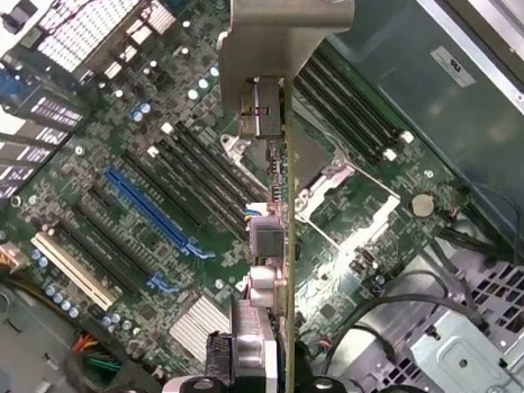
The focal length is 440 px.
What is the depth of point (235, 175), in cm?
37.5
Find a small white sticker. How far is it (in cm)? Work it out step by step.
Position in the image: (442, 56)
Endpoints: (436, 49), (469, 84)
Size in the image = √((469 − 436)² + (84 − 49)²) = 48 px
Actual size ≈ 2.8 cm
Distance = focal length × actual size ÷ size in the image = 440 × 2.8 ÷ 48 = 25.7 cm
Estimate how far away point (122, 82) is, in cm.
36.9
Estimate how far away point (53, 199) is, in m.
0.377
